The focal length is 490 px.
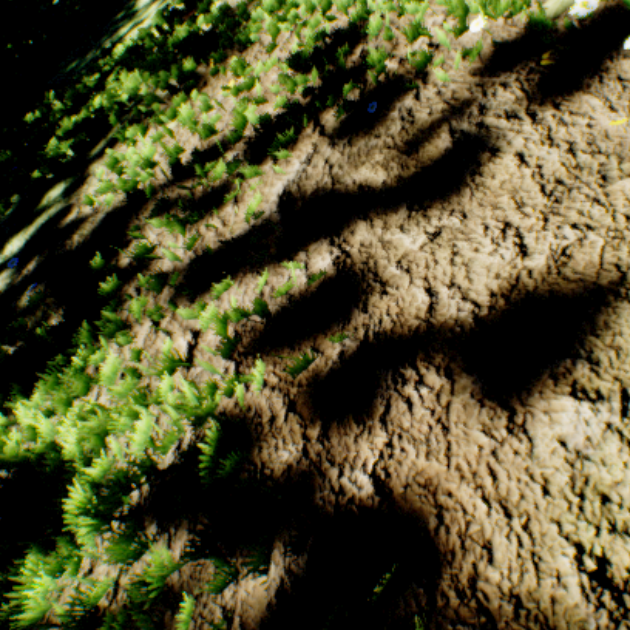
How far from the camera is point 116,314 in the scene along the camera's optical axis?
2.36 meters

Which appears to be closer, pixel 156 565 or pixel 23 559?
pixel 156 565

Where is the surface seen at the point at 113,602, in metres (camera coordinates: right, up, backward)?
(-0.57, -0.81, -1.61)

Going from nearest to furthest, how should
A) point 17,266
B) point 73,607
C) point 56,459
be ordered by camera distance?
1. point 73,607
2. point 56,459
3. point 17,266

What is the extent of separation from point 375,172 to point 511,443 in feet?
3.72

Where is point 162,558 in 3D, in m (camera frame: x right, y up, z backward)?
(-0.42, -0.67, -1.55)

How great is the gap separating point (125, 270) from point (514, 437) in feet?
6.54

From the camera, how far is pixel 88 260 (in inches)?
108

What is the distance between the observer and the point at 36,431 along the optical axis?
2161 mm

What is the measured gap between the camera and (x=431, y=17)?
206 centimetres

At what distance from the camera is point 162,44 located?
375 centimetres

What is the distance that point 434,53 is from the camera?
1.95 meters

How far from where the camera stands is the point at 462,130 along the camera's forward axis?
5.55 ft

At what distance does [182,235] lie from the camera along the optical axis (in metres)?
2.36

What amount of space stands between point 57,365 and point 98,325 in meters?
0.22

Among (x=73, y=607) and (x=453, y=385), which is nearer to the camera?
(x=453, y=385)

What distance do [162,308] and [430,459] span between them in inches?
53.7

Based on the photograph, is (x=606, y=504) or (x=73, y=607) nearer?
(x=606, y=504)

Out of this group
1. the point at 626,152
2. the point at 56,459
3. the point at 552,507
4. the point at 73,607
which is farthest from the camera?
the point at 56,459

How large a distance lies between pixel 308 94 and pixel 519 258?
1.50m

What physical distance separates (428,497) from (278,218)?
1260 millimetres

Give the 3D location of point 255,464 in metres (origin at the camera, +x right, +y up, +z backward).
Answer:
(-0.17, -0.43, -1.57)

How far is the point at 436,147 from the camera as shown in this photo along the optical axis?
1.74 m
